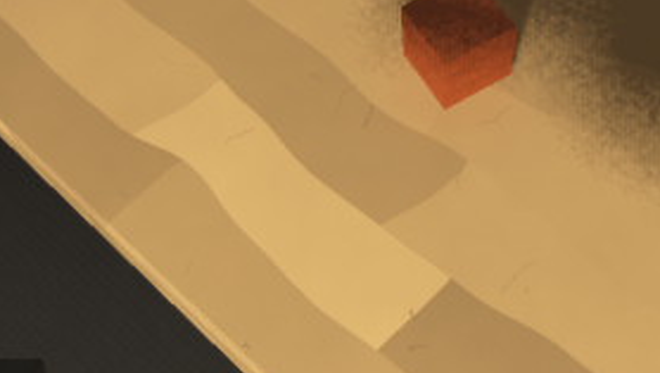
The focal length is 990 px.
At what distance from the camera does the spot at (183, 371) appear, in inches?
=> About 45.3 in.
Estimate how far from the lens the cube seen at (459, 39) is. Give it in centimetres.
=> About 34.8 cm from the camera.
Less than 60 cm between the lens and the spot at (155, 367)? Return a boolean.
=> False
